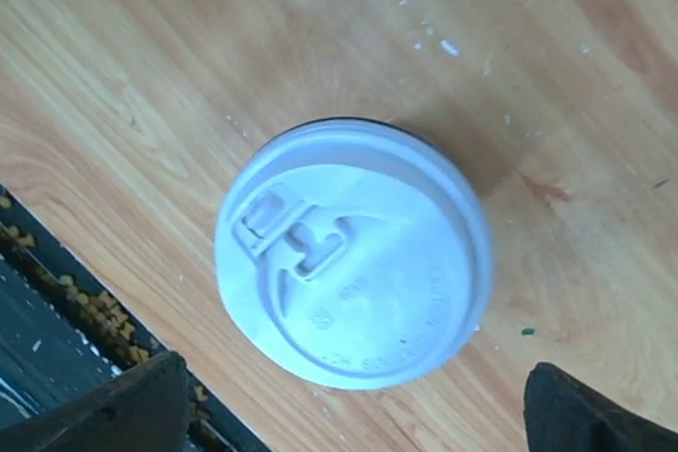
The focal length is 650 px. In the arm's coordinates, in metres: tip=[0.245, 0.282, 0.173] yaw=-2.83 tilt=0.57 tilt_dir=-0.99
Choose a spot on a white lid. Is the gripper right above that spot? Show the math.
White lid: at (353, 241)
Going straight down, the gripper lands at: (391, 295)
Gap right in the picture ≈ -0.012 m
Gap up in the picture ≈ 0.016 m
Picture right, in the arm's axes = (cos(yaw), sin(yaw)) = (cos(-2.83), sin(-2.83)) = (-0.952, -0.307)
Picture up, in the arm's axes = (-sin(yaw), cos(yaw)) = (0.307, -0.952)
Move = gap right * picture right + gap up * picture up = -0.012 * (-0.952, -0.307) + 0.016 * (0.307, -0.952) = (0.016, -0.012) m
New position = tip + move = (0.245, 0.282) + (0.016, -0.012) = (0.261, 0.270) m
Length of the move = sqrt(0.016^2 + (-0.012)^2) = 0.02000 m
Lined up (within 0.02 m)? 0.02000 >= 0.02, so no
